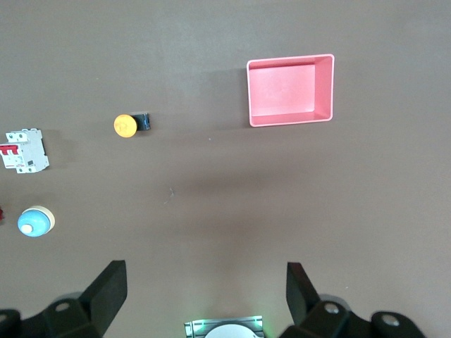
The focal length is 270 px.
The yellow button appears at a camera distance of 46 centimetres.
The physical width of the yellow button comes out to 4 centimetres.
